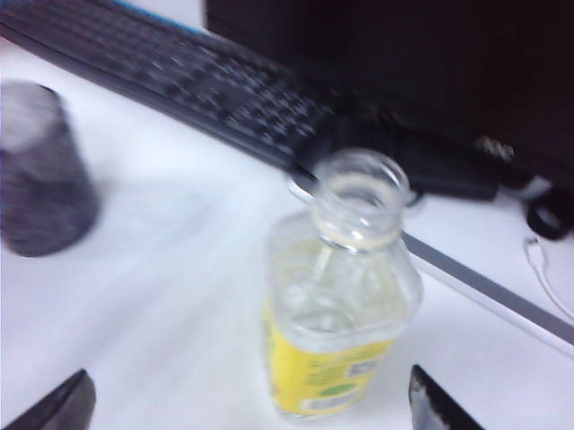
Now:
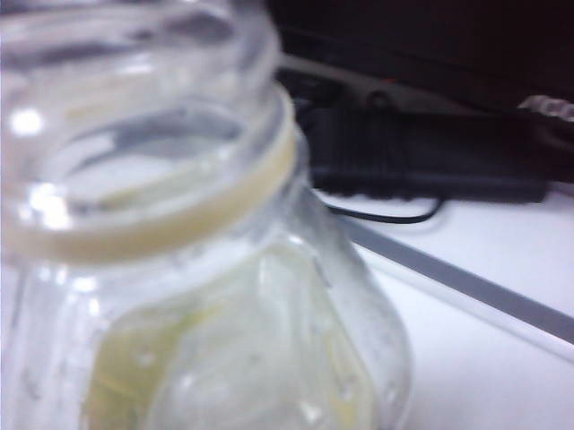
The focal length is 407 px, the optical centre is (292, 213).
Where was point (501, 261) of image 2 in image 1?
[456, 240]
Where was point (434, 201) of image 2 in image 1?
[415, 193]
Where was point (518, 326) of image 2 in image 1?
[458, 282]
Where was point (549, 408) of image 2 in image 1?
[468, 331]
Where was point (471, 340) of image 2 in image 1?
[426, 288]
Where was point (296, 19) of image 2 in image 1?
[332, 59]
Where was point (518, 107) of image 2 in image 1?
[474, 142]
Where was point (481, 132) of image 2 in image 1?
[456, 146]
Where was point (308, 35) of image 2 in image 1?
[339, 71]
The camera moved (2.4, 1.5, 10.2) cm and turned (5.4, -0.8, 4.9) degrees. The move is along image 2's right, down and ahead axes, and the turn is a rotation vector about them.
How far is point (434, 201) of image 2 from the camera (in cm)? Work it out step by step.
In image 1: (415, 193)
Lens distortion: small
Corrected for the turn = (415, 193) rotated by (-5.4, 0.8, -4.9) degrees = (421, 221)
Disparity in y = 221 - 201 = 20 px
Pixels from centre = 221 - 213 = 8 px
Depth = (focal length × move down - pixels from centre × move ahead) / disparity = (407 × 1.5 - 8 × 10.2) / 20 = (610.5 - 81.6) / 20 = 528.9 / 20 = 26.4 cm
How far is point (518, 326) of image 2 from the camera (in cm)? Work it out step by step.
In image 1: (458, 282)
Lens distortion: small
Corrected for the turn = (458, 282) rotated by (-5.4, 0.8, -4.9) degrees = (475, 308)
Disparity in x = 475 - 518 = -43 px
Pixels from centre = 475 - 292 = 183 px
Depth = (focal length × move right - pixels from centre × move ahead) / disparity = (407 × 2.4 - 183 × 10.2) / (-43) = (976.8 - 1866.6) / (-43) = -889.8 / (-43) = 20.7 cm
